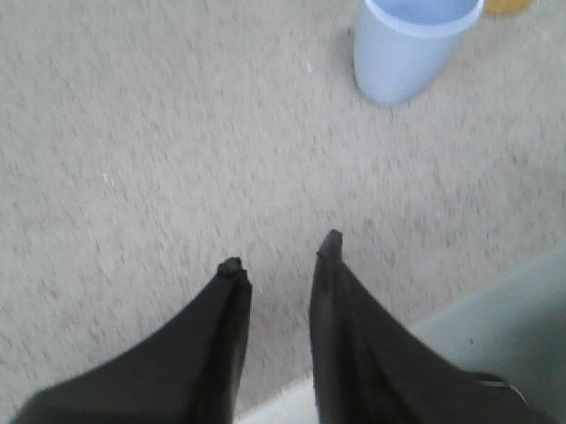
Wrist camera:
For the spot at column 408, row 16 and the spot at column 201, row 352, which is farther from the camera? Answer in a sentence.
That would be the spot at column 408, row 16.

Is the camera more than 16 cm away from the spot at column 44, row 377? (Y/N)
Y

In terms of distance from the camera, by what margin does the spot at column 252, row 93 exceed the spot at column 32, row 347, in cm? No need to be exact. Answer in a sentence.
The spot at column 252, row 93 is 7 cm farther back.

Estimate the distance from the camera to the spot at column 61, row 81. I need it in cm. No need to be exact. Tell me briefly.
Roughly 38 cm.

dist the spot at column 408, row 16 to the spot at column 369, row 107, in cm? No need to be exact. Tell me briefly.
Best guess: 8 cm.

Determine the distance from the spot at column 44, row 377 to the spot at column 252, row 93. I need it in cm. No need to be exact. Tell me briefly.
Best guess: 25 cm.

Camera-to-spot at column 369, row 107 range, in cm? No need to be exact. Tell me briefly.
About 37 cm.

